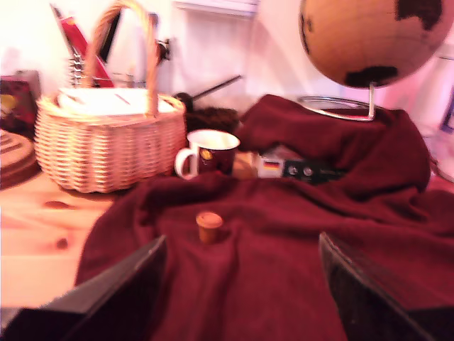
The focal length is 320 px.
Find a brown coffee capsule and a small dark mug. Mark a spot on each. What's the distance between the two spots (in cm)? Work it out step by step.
Brown coffee capsule: pixel (210, 222), depth ≈ 38.1 cm
Small dark mug: pixel (211, 149), depth ≈ 48.6 cm
Offset across the image ≈ 9.4 cm
Depth offset = 48.6 - 38.1 = 10.5 cm
Total distance = √(offset across the image² + depth offset²) = √(9.4² + 10.5²) = 14.1 cm
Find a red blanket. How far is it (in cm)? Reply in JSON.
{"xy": [254, 285], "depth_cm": 34.1}
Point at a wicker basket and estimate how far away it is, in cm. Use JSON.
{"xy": [89, 153], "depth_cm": 42.8}
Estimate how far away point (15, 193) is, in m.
0.46
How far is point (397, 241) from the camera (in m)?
0.42
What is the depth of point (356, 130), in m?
0.52
